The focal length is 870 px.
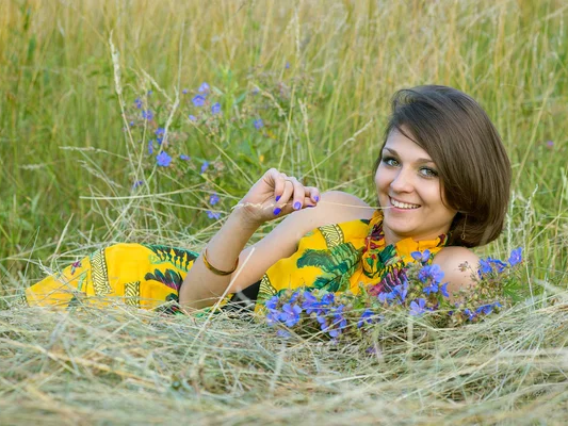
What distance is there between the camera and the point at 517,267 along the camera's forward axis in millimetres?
2412

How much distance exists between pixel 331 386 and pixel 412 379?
25 centimetres

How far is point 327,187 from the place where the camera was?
3.76 m

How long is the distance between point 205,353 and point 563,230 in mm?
1876

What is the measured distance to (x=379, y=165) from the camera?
105 inches

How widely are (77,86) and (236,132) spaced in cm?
101

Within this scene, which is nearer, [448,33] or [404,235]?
[404,235]

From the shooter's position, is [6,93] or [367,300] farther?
[6,93]

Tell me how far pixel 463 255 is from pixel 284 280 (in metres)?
0.56

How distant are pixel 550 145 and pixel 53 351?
2.82 metres

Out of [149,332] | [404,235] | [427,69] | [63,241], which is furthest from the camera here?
[427,69]

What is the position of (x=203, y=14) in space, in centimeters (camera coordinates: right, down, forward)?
(-41, -100, 439)

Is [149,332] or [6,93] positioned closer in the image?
[149,332]

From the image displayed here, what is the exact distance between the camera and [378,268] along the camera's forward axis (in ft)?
8.74

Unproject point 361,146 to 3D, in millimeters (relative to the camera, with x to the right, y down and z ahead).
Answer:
(359, -308, 4000)

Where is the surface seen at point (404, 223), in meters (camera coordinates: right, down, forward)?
(0.35, 0.03, 2.54)

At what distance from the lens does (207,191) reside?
333 centimetres

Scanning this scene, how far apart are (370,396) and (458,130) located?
95 centimetres

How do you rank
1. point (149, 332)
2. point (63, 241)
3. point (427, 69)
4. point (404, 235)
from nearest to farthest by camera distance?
point (149, 332)
point (404, 235)
point (63, 241)
point (427, 69)

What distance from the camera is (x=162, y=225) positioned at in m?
3.66

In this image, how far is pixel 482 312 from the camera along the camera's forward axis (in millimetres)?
2314

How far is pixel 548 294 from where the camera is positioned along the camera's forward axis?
2677mm

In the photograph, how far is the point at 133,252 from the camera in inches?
115
